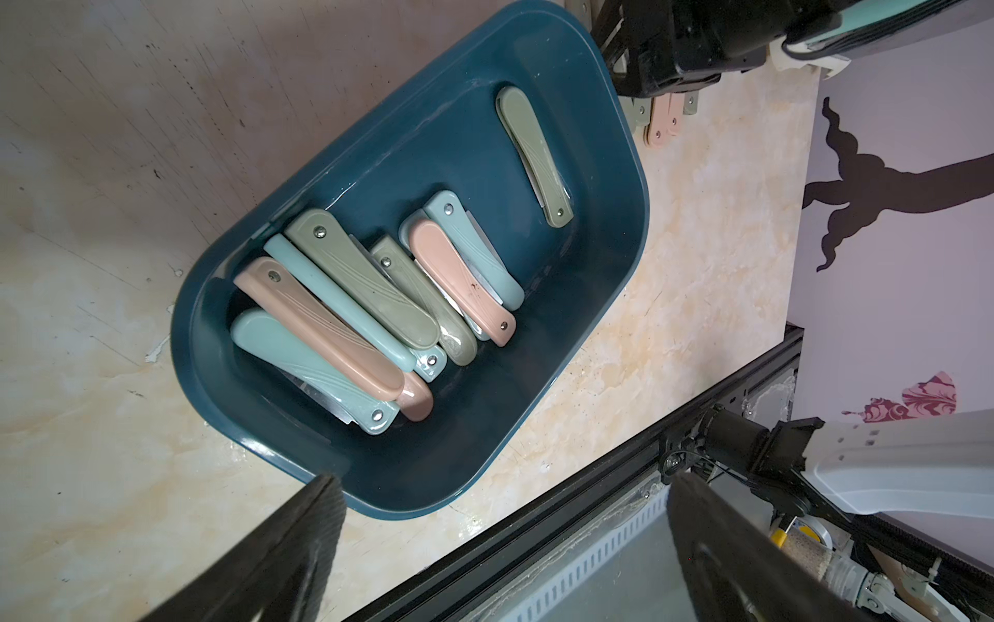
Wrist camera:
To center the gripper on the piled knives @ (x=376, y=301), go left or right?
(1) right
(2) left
2
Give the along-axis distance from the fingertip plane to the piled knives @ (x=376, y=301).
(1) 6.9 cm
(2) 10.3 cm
2
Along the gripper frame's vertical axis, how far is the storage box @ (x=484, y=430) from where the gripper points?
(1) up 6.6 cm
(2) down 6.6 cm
2
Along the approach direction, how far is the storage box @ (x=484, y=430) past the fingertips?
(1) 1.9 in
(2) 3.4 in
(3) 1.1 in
2
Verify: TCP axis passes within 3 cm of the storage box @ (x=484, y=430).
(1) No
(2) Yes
1
